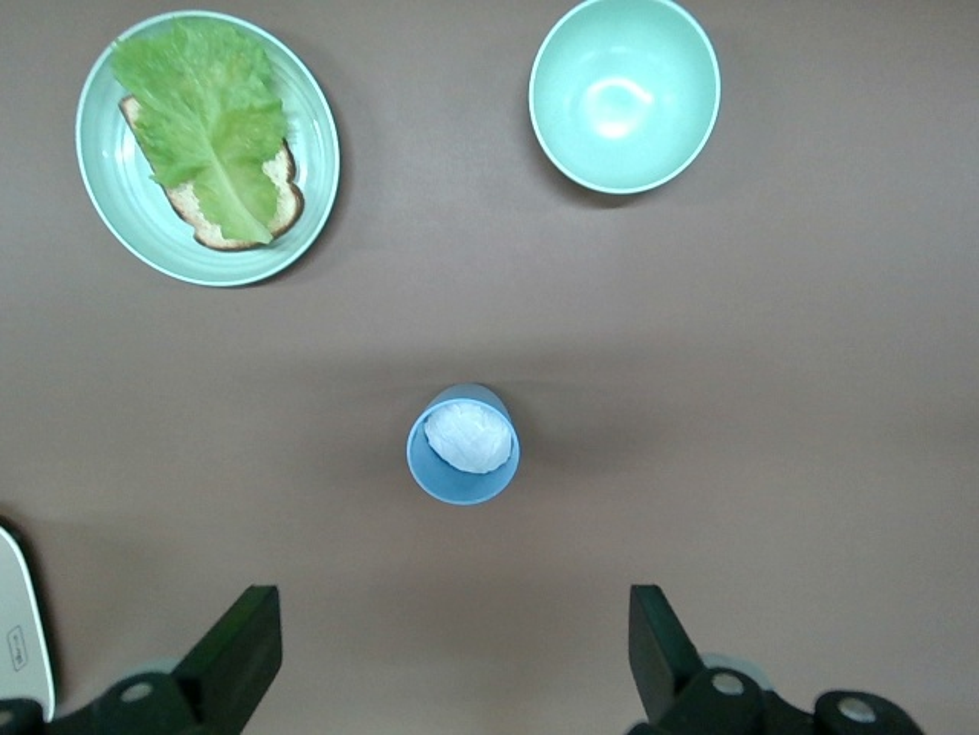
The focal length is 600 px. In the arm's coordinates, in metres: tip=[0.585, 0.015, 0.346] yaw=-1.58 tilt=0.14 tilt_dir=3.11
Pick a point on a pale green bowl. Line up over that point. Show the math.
Pale green bowl: at (627, 75)
Spot straight below the gripper: (482, 355)
Offset right in the picture ~ 0.117 m
Offset up in the picture ~ 0.216 m
Picture right, in the arm's axes = (cos(yaw), sin(yaw)) = (cos(-1.58), sin(-1.58)) = (-0.009, -1.000)
Picture up, in the arm's axes = (-sin(yaw), cos(yaw)) = (1.000, -0.009)
Move = offset right * picture right + offset up * picture up = 0.117 * (-0.009, -1.000) + 0.216 * (1.000, -0.009) = (0.215, -0.119) m
Goal = tip + move = (0.585, 0.015) + (0.215, -0.119) = (0.800, -0.104) m
Length of the move = sqrt(0.215**2 + (-0.119)**2) = 0.246 m
Lined up to begin with (within 0.02 m)? 0.246 >= 0.02, so no
